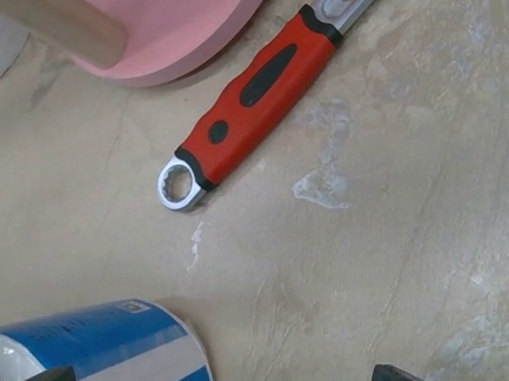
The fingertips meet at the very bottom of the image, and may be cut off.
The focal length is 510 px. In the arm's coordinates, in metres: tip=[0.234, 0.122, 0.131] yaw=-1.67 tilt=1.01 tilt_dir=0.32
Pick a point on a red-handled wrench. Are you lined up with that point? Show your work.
Red-handled wrench: at (261, 94)
Where the gripper would land if lowered vertically: (357, 349)
Gap right in the image ≈ -0.039 m
Gap up in the image ≈ 0.133 m
Image right, in the arm's axes = (cos(yaw), sin(yaw)) = (cos(-1.67), sin(-1.67)) = (-0.099, -0.995)
Image up, in the arm's axes = (-sin(yaw), cos(yaw)) = (0.995, -0.099)
Move = gap right × image right + gap up × image up = -0.039 × (-0.099, -0.995) + 0.133 × (0.995, -0.099) = (0.136, 0.026) m
Goal = tip + move = (0.234, 0.122) + (0.136, 0.026) = (0.370, 0.148) m
Distance to move = √(0.136² + 0.026²) = 0.138 m
Lined up (within 0.02 m)? 0.138 ≥ 0.02, so no
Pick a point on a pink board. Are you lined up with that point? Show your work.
Pink board: at (182, 0)
Where the gripper would land if lowered vertically: (357, 349)
Gap right in the image ≈ -0.080 m
Gap up in the image ≈ 0.193 m
Image right, in the arm's axes = (cos(yaw), sin(yaw)) = (cos(-1.67), sin(-1.67)) = (-0.099, -0.995)
Image up, in the arm's axes = (-sin(yaw), cos(yaw)) = (0.995, -0.099)
Move = gap right × image right + gap up × image up = -0.080 × (-0.099, -0.995) + 0.193 × (0.995, -0.099) = (0.200, 0.060) m
Goal = tip + move = (0.234, 0.122) + (0.200, 0.060) = (0.434, 0.182) m
Distance to move = √(0.200² + 0.060²) = 0.209 m
Lined up (within 0.02 m)? 0.209 ≥ 0.02, so no
